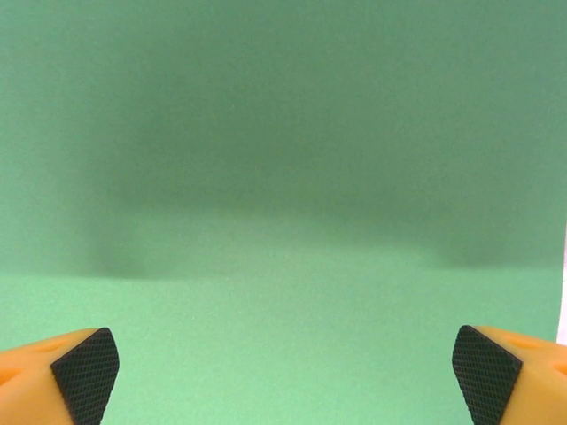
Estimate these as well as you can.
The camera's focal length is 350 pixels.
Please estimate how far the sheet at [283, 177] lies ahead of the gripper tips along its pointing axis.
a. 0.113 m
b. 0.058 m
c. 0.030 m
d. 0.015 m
c
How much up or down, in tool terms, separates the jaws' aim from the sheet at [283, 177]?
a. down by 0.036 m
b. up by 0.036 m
b
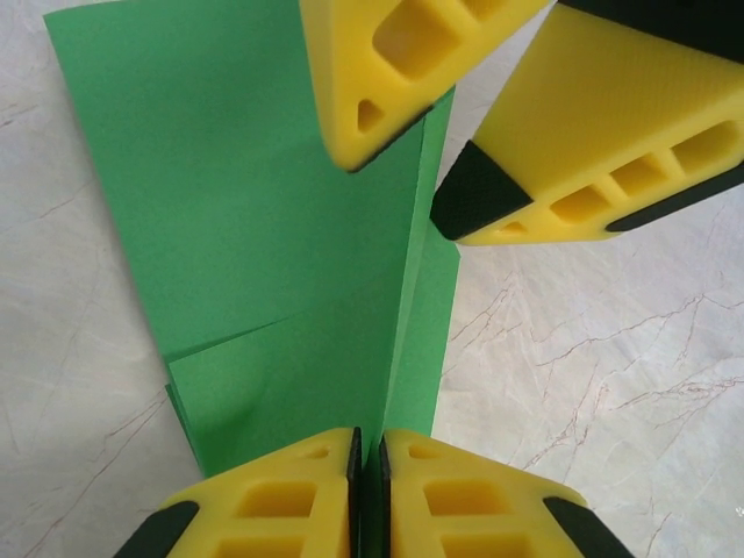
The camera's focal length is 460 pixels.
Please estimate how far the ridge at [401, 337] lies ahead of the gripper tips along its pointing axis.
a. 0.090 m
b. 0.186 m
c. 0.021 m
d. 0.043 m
d
